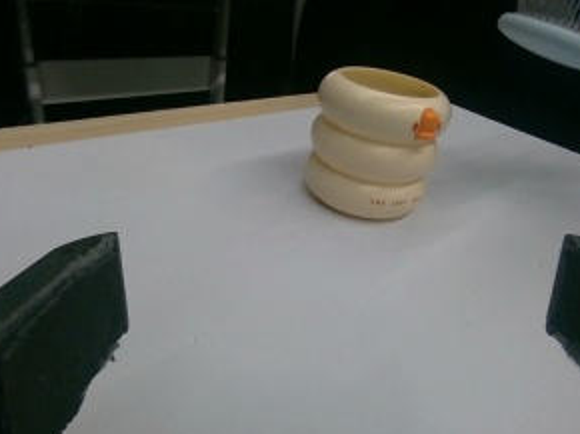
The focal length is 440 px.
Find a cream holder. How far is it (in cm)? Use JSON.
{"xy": [385, 117], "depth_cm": 29.9}
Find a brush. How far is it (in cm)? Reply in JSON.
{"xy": [565, 25], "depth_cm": 30.8}
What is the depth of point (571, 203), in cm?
45.1
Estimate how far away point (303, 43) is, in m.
1.704
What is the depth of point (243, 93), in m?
2.262
